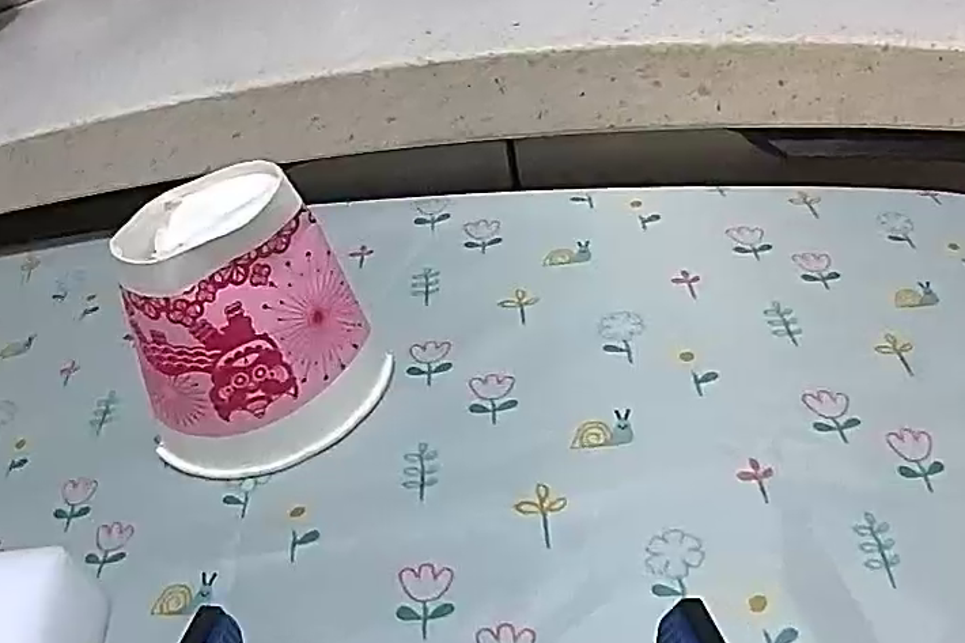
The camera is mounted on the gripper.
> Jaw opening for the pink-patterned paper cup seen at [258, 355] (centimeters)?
approximately 7.0 cm
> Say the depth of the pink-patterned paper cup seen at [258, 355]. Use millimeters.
approximately 246 mm
